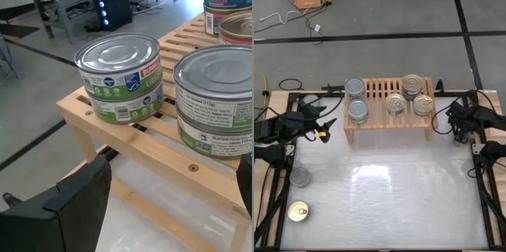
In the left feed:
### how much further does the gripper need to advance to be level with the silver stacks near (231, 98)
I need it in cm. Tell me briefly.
5.1 cm in the pointing direction.

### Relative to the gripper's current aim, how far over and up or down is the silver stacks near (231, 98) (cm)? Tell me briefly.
4.2 cm to the right and 2.3 cm up, then it's aligned.

